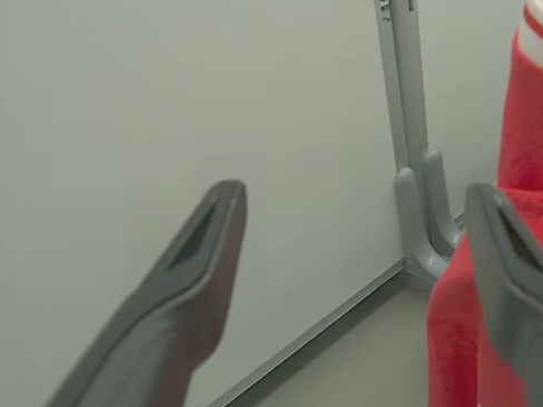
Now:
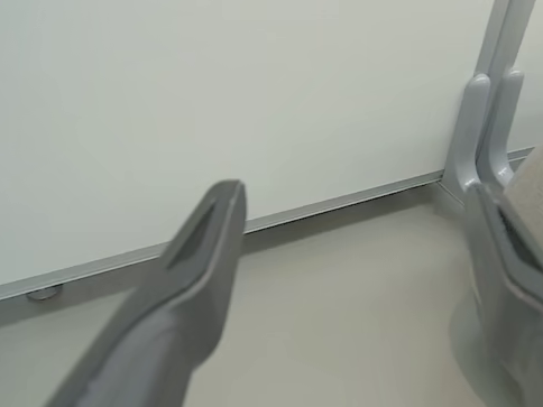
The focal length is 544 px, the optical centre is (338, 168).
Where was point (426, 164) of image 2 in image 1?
[389, 256]
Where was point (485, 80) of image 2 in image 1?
[408, 171]
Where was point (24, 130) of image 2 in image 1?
[26, 381]
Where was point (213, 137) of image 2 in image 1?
hidden
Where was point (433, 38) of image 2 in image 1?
[349, 158]
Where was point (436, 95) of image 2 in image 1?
[372, 200]
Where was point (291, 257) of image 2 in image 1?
[297, 387]
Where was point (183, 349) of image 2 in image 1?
on the gripper
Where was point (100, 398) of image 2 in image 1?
on the gripper
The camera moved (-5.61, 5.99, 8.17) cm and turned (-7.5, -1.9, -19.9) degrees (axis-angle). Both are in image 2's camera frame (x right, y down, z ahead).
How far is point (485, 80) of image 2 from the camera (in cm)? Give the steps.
In image 1: (408, 171)
Lens distortion: small
Without the rotation = (408, 171) rotated by (7.5, 1.9, 19.9) degrees = (434, 128)
Disparity in x = 434 − 485 = -51 px
Pixels from centre = 434 − 338 = 96 px
Depth = (focal length × move right − pixels from centre × move ahead) ÷ disparity = (544 × (-5.61) − 96 × 8.17) ÷ (-51) = (-3051.84 − 784.32) ÷ (-51) = -3836.16 ÷ (-51) = 75.2 cm
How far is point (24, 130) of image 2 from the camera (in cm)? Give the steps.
In image 1: (26, 381)
Lens distortion: too large to triangulate
Depth by eye ≈ 47.6 cm
